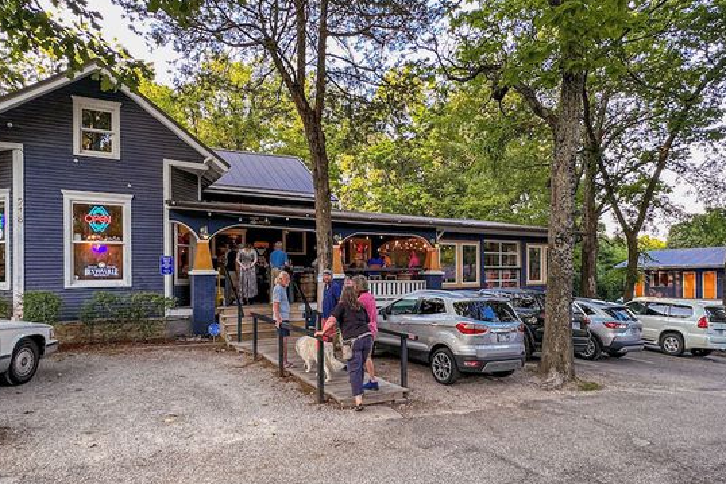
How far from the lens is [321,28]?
36.3 feet

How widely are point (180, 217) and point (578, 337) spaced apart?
1104 cm

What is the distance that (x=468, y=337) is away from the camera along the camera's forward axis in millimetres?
8338

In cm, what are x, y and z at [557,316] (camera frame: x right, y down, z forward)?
(381, 144, 925)

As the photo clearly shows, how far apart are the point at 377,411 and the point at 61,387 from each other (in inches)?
203

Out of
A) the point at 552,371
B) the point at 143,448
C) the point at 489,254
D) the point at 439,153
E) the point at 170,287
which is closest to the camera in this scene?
the point at 143,448

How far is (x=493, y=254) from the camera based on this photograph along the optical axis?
2007 cm

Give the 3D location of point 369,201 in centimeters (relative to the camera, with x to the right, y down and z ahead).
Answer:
(43, -264, 3106)

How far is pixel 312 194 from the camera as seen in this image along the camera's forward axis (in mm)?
18559

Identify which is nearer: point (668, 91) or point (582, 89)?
point (582, 89)

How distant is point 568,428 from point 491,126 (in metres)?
12.2

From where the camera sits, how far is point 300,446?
559 cm

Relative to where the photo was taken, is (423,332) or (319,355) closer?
(319,355)

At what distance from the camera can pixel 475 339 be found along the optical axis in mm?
8318

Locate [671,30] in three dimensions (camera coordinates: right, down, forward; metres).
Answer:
(9.35, -6.42, 14.08)

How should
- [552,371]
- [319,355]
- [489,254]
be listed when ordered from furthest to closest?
[489,254]
[552,371]
[319,355]

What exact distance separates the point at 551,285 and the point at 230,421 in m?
6.38

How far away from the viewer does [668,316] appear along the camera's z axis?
15035 mm

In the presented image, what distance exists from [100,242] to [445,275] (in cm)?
1213

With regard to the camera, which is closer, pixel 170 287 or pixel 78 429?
pixel 78 429

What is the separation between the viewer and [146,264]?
12951 millimetres

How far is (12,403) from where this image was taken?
7034 mm

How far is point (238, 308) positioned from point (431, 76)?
25.1 feet
